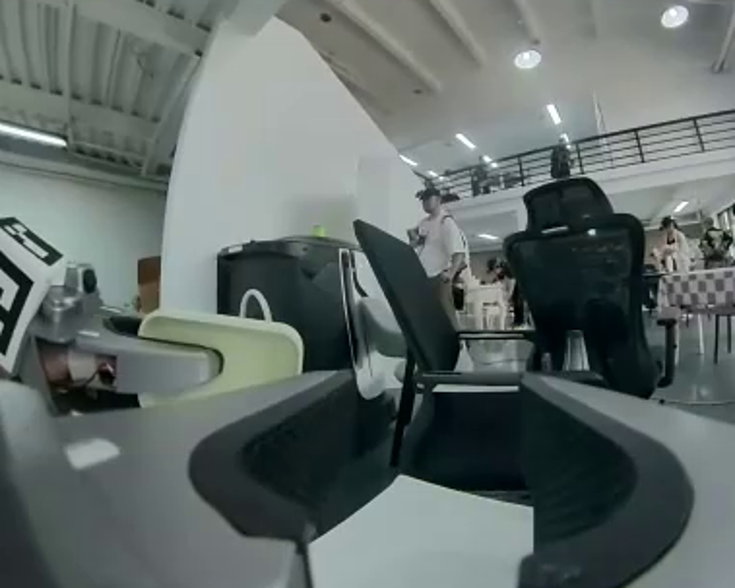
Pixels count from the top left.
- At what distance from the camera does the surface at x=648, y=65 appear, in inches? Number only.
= 106.7
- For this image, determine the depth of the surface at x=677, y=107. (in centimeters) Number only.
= 262.8
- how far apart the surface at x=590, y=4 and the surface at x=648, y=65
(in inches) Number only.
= 66.3
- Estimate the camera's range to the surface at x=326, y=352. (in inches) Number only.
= 50.8
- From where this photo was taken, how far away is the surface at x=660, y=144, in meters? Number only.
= 3.156
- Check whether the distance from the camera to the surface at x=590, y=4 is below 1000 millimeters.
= nope
